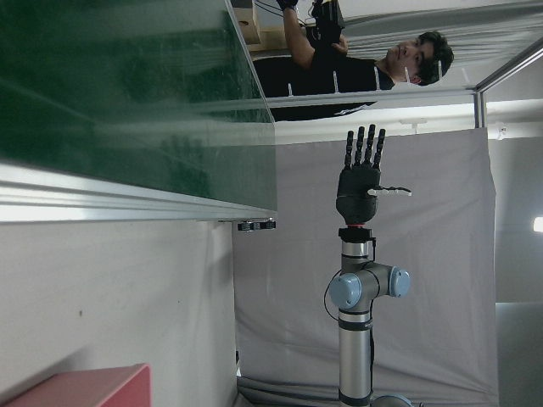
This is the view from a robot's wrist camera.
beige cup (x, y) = Not in view
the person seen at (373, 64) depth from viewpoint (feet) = 5.6
